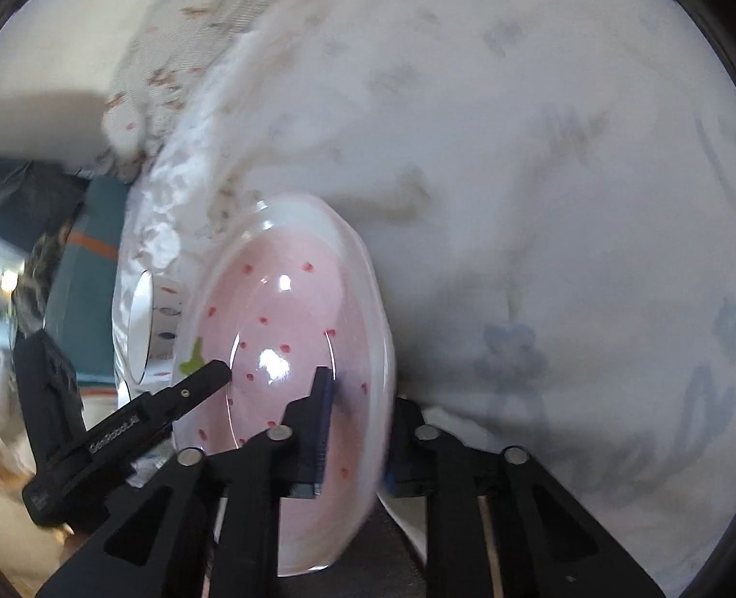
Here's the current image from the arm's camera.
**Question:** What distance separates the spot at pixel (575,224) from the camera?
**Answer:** ~72 mm.

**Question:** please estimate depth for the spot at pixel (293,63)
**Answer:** ~199 mm.

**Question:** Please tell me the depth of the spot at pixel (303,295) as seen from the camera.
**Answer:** ~149 mm.

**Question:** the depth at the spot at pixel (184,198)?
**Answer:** ~309 mm.

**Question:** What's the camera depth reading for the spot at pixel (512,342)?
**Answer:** ~82 mm.

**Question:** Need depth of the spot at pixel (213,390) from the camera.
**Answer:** ~168 mm.

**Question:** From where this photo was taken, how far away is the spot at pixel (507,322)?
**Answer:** ~84 mm.

